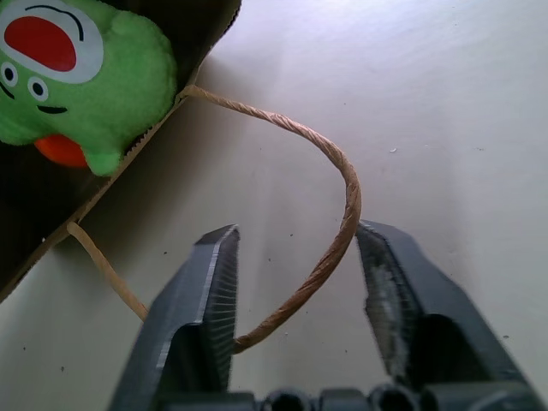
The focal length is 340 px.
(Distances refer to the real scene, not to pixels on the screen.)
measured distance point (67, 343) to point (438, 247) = 20.2 centimeters
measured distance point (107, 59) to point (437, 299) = 17.1 centimeters
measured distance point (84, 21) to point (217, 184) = 9.9 centimeters
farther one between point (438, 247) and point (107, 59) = point (107, 59)
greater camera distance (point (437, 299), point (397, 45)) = point (397, 45)
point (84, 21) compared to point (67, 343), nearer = point (84, 21)
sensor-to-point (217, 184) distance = 19.0 centimeters
